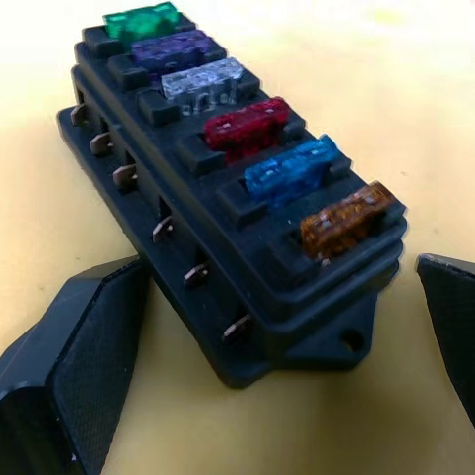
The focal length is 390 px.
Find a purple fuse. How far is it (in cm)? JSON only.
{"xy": [165, 54], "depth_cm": 9.6}
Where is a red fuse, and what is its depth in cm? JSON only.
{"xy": [242, 133], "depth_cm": 8.3}
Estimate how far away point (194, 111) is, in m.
0.093
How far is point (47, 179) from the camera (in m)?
0.113
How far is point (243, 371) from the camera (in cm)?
7.6
